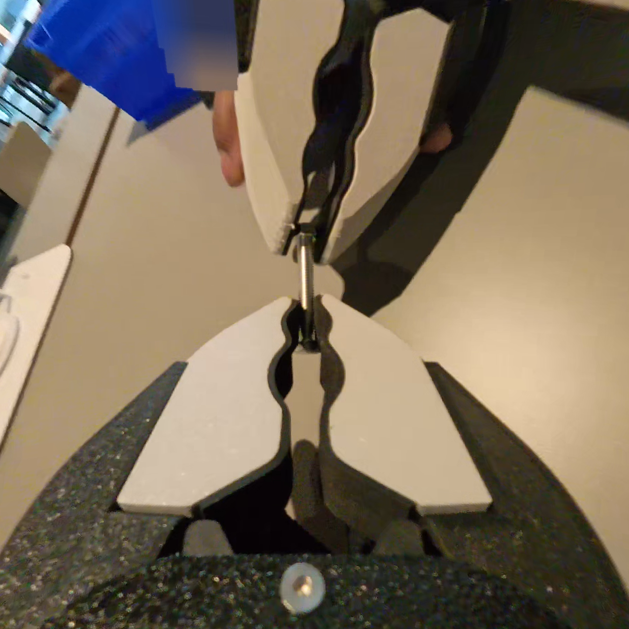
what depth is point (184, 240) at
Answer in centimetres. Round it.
around 27 centimetres
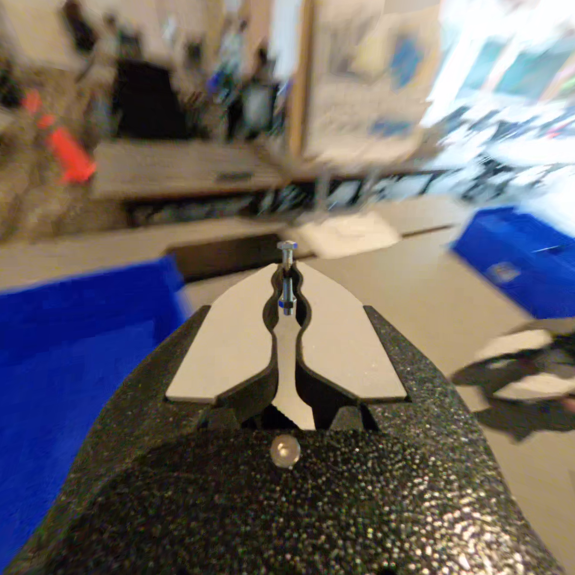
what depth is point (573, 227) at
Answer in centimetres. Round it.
around 324 centimetres
